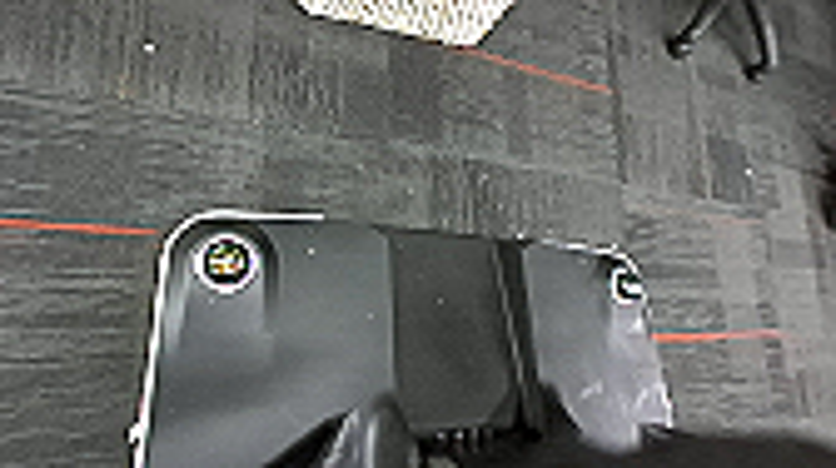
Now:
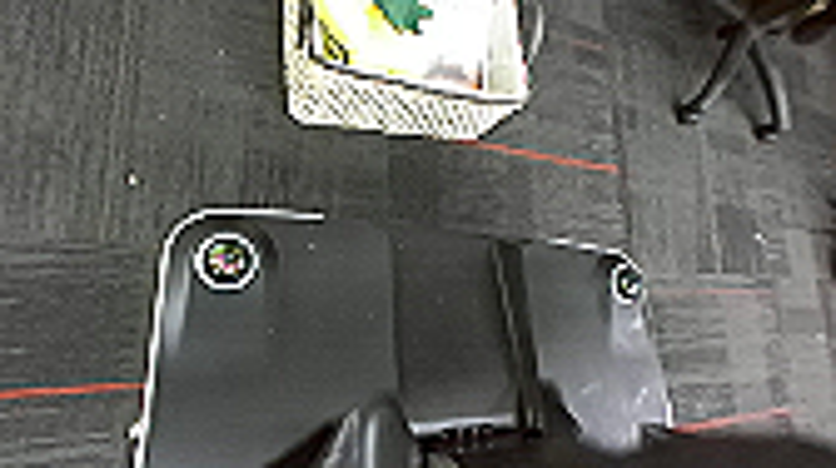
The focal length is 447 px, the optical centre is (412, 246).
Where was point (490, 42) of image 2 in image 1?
out of view
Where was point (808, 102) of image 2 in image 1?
[798, 51]
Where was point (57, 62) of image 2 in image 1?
out of view
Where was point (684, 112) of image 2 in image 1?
[674, 44]
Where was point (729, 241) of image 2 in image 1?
[719, 170]
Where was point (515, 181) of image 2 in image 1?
[510, 91]
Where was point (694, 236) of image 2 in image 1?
[684, 161]
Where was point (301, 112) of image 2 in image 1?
[309, 2]
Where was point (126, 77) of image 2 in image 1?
out of view
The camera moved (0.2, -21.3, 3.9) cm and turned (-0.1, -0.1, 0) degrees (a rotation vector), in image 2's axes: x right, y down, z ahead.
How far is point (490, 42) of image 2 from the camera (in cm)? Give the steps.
In image 1: out of view, so can't triangulate
Depth ~ 84.3 cm
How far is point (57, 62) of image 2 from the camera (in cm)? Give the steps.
In image 1: out of view, so can't triangulate
Depth ~ 62.7 cm
